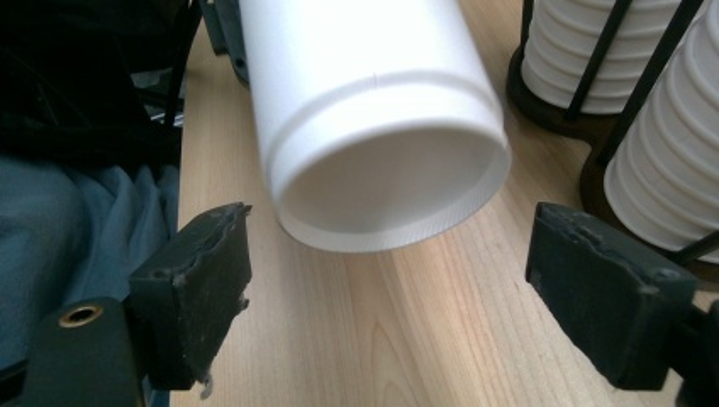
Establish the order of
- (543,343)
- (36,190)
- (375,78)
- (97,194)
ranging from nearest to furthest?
(375,78) → (543,343) → (36,190) → (97,194)

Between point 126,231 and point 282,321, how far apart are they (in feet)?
0.409

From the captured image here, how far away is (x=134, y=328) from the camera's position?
0.207 ft

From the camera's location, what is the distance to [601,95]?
216mm

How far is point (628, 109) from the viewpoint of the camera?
182mm

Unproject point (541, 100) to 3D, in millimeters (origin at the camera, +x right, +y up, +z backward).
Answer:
(122, 68, -244)

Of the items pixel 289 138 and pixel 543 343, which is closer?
pixel 289 138

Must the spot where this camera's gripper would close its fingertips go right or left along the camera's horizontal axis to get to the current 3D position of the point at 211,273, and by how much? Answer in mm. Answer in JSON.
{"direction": "left", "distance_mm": 38}

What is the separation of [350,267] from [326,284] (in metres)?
0.018

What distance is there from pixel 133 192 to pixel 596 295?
0.301m

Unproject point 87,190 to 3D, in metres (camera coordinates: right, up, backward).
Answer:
(-0.211, 0.010, -0.284)

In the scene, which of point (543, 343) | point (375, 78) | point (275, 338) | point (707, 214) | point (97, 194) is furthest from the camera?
point (97, 194)

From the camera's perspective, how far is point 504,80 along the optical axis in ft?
0.906

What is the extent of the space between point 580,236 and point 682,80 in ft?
0.382

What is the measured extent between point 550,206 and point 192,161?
0.282 m

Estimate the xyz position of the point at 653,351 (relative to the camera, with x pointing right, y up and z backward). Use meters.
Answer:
(0.052, -0.026, -0.064)

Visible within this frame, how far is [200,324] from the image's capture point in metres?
0.069

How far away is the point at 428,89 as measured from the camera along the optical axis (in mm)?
89

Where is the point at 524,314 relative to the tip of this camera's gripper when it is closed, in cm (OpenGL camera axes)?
(7.9, -5.2, -8.2)

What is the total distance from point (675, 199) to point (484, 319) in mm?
103

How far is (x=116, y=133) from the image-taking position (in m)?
0.309

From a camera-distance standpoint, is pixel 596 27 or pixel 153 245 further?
pixel 153 245

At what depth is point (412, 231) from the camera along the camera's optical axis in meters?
0.129

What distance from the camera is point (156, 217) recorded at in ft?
0.903

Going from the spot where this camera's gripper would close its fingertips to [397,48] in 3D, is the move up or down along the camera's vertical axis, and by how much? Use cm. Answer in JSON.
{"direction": "up", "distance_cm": 4.5}

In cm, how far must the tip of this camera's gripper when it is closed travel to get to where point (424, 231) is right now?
2.2
